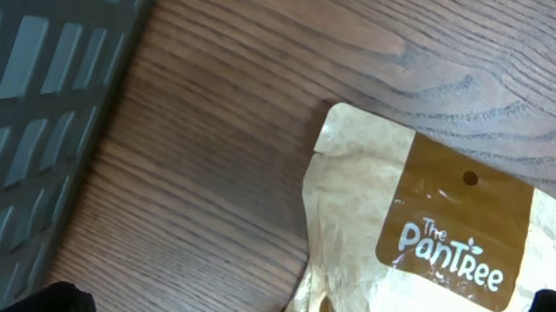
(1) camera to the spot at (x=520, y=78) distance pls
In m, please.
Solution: Approx. 0.23 m
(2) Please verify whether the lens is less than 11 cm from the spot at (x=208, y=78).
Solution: No
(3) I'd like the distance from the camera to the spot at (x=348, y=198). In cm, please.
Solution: Approx. 21 cm
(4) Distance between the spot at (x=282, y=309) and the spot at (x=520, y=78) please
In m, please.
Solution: Approx. 0.18 m
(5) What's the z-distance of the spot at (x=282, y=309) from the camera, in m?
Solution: Approx. 0.27 m
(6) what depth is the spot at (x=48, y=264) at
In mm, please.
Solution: Approx. 256 mm
